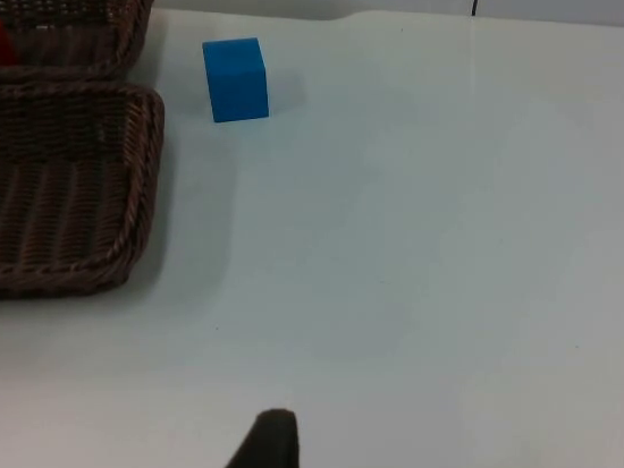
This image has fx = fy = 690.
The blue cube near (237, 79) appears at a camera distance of 58.8 centimetres.
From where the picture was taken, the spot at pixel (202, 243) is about 52.1 centimetres away.
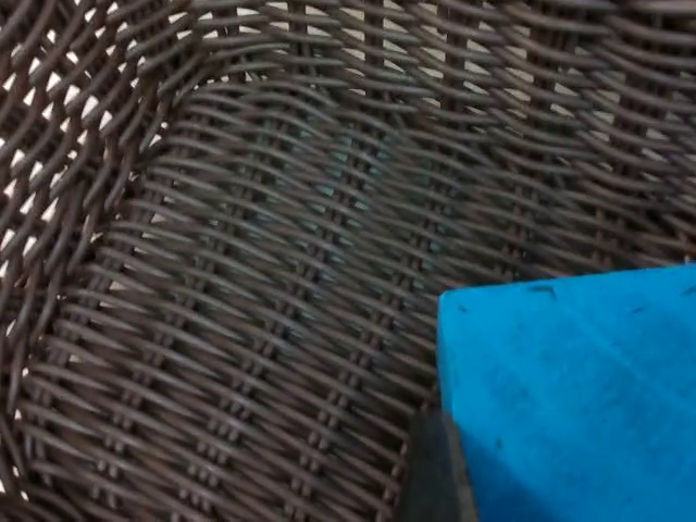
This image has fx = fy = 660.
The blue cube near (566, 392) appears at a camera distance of 10.7 centimetres.
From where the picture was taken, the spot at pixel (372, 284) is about 16.9 centimetres away.
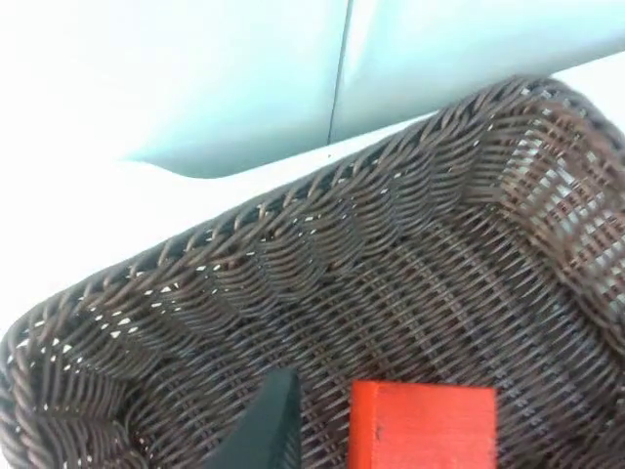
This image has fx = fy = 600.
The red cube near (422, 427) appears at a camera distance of 23.2 centimetres.
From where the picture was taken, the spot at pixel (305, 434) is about 28.0 centimetres away.
